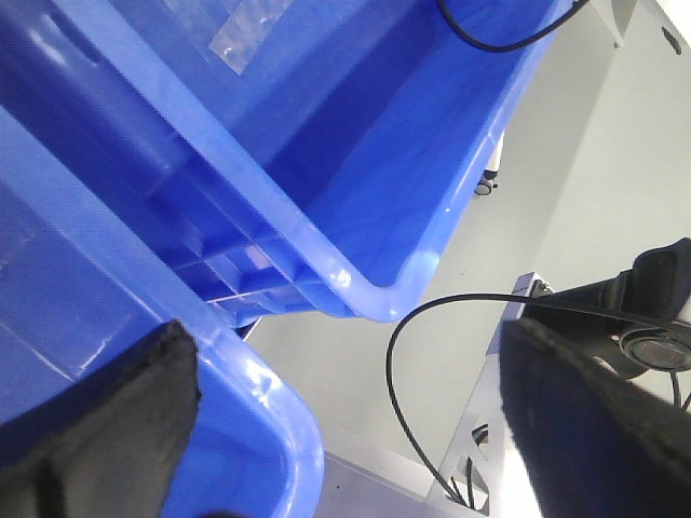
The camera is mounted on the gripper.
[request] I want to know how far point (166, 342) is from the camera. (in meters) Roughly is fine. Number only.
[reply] 0.10
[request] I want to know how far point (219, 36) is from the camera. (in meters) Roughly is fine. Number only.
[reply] 0.40
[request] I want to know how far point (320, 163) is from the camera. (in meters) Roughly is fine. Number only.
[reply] 0.43
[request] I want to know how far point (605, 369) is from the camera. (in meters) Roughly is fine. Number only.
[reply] 0.09
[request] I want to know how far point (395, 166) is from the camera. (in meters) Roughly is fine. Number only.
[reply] 0.35
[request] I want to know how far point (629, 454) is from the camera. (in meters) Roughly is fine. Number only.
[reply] 0.07
